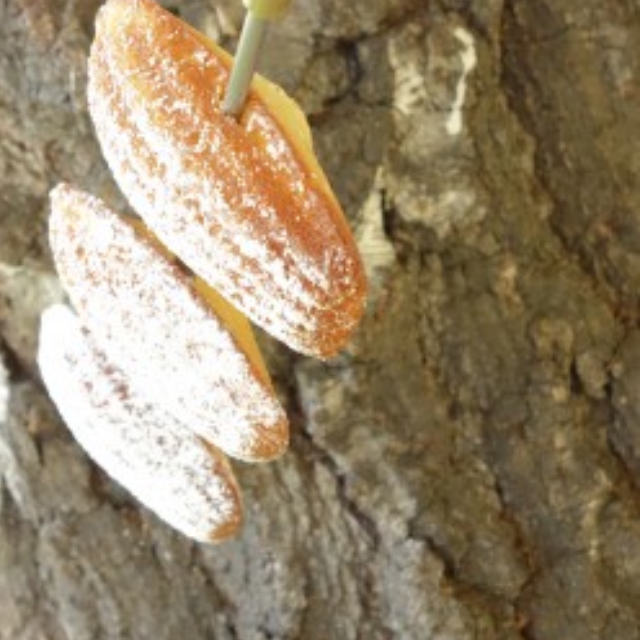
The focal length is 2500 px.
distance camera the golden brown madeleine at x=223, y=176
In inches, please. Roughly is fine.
19 inches.
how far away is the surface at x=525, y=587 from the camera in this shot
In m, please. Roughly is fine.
0.63 metres.
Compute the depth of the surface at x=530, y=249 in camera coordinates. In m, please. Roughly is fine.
0.61 metres.
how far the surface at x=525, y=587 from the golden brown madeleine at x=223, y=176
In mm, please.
194 millimetres.
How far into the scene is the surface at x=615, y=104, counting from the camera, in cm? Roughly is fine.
60 centimetres.
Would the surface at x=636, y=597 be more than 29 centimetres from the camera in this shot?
Yes.
